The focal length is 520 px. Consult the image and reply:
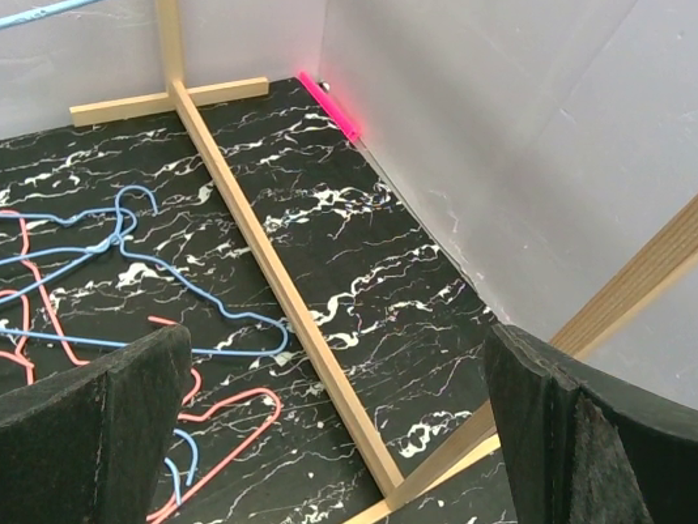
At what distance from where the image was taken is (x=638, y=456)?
0.07m

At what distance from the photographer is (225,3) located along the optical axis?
687mm

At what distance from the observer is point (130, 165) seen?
65.9cm

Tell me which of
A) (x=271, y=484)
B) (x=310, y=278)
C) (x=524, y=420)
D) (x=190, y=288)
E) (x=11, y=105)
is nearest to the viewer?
(x=524, y=420)

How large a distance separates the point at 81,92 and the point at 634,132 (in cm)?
65.1

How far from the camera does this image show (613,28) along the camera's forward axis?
425mm

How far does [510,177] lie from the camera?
56.3 centimetres

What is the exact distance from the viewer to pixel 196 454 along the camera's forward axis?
0.46 m

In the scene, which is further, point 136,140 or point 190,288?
point 136,140

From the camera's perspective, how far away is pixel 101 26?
630mm

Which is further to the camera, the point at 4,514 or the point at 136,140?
the point at 136,140

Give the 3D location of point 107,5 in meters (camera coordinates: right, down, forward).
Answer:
(-0.283, -0.301, 0.616)

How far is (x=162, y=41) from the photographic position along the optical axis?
65.4cm

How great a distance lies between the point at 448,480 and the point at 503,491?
5.7 centimetres

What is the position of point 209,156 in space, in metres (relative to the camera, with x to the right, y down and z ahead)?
(-0.172, -0.131, 0.644)

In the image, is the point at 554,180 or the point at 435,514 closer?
the point at 435,514

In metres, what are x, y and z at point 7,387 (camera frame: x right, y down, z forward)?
(-0.313, 0.115, 0.473)

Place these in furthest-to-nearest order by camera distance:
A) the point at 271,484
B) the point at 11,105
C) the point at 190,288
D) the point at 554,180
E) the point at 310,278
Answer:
the point at 11,105
the point at 310,278
the point at 190,288
the point at 554,180
the point at 271,484

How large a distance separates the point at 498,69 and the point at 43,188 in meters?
0.53

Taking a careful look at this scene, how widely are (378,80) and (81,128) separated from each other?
397mm

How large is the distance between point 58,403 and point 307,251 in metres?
0.54

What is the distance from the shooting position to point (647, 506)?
6.8 centimetres

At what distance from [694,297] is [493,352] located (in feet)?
1.25
